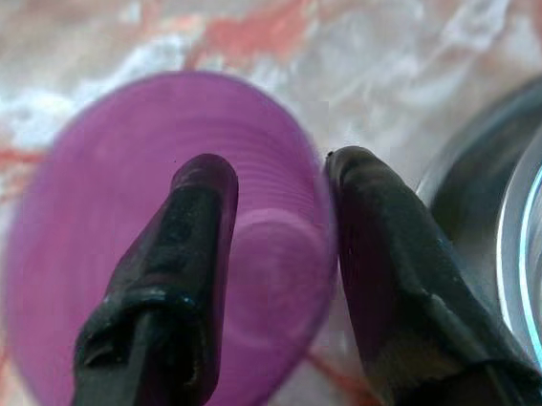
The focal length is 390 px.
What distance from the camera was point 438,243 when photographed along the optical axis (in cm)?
6.8

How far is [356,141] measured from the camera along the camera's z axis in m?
0.17

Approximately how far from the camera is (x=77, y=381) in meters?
0.06

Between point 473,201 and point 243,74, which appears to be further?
point 243,74

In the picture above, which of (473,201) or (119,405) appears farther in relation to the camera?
(473,201)

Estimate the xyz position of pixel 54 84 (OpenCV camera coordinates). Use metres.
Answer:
(-0.134, -0.074, 0.239)

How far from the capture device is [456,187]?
12.9cm

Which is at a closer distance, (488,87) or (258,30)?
(488,87)

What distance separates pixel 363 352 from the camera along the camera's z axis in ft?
0.28

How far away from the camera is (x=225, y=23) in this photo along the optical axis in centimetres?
23.2

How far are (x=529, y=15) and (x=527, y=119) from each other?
89mm

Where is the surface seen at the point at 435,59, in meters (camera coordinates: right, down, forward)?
(0.079, -0.069, 0.187)

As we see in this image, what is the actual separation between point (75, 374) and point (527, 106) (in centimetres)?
15.5

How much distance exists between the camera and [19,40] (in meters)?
0.27

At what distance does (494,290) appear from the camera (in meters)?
0.09

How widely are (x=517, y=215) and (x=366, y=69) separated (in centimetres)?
11.9

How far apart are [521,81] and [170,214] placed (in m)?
0.18
